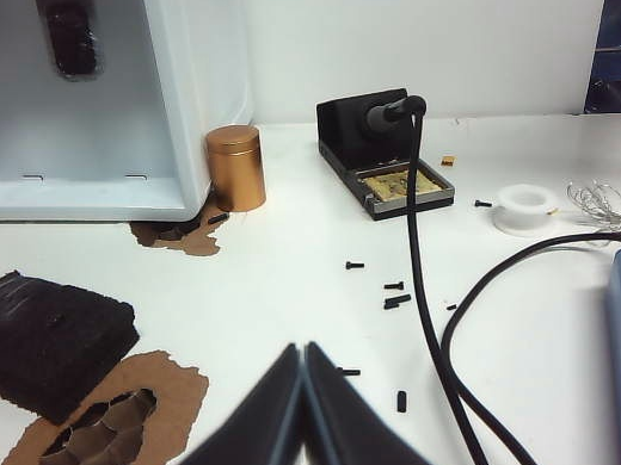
* **range to point <237, 351>:** 33 cm
* **point <92, 255> depth from viewpoint:** 43 cm
* **camera distance point <560, 239> minus point <35, 287>:** 8 cm
* **depth of point <248, 171>:** 46 cm
* **closest to lens, point <613, 302> or point <213, 11>:** point <613, 302>
* **point <213, 11>–point <248, 171> distance:** 15 cm
